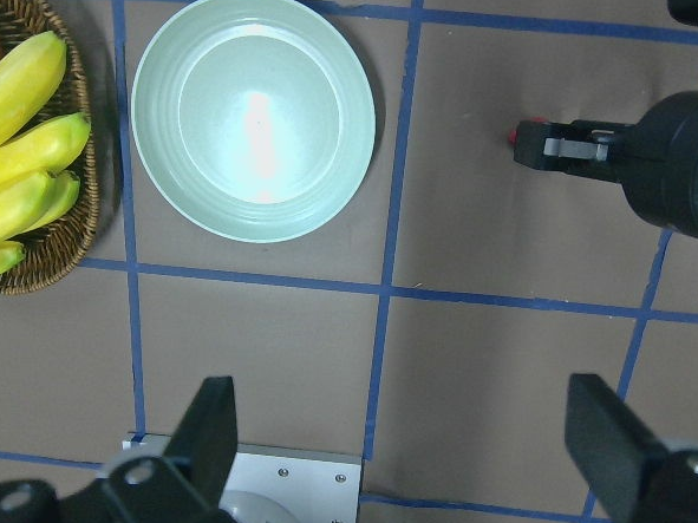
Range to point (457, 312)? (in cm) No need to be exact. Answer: 51 cm
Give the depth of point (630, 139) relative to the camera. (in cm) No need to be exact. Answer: 27 cm
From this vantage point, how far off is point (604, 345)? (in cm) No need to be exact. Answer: 51 cm
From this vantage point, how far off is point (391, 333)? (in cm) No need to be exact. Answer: 52 cm
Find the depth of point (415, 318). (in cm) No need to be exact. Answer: 51 cm
